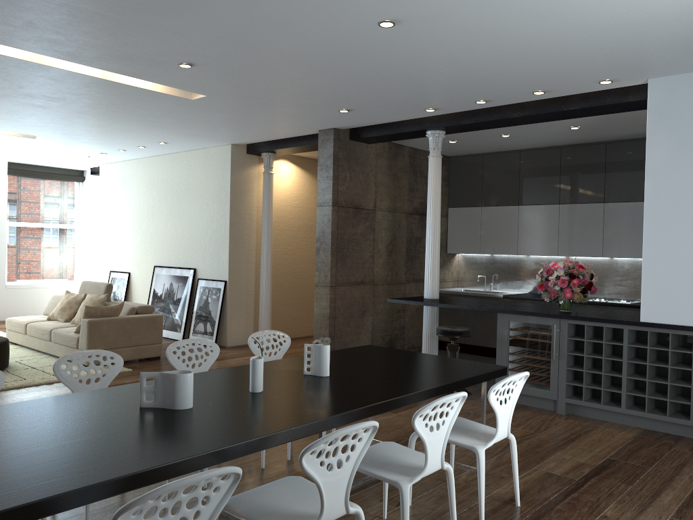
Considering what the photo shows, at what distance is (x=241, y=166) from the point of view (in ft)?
29.4

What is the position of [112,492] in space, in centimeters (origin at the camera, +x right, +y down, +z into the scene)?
(-76, 75, 194)

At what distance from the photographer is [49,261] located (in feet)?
39.6

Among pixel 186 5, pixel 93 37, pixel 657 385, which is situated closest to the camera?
pixel 186 5

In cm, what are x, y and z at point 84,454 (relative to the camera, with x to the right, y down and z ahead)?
(-94, 70, 216)

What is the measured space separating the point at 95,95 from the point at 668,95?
535 centimetres

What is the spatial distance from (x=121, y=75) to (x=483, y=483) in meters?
4.74

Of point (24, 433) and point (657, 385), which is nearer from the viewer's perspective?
point (24, 433)

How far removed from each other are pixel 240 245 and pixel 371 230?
2.14 meters

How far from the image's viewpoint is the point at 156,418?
2.63 m

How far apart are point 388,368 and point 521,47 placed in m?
2.52

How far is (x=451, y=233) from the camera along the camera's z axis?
9.44 m

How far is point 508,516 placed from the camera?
340 centimetres

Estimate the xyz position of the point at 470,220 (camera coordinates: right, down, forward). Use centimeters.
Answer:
(191, -61, 922)

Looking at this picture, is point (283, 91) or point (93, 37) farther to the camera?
point (283, 91)

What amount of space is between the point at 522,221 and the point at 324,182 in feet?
10.0

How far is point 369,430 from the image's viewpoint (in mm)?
2436

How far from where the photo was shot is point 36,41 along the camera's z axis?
4514mm

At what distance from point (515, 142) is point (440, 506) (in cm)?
580

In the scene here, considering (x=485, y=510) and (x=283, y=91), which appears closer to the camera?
(x=485, y=510)

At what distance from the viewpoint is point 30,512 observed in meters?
1.75

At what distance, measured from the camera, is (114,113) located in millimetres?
6936

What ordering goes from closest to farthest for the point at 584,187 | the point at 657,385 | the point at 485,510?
the point at 485,510 → the point at 657,385 → the point at 584,187
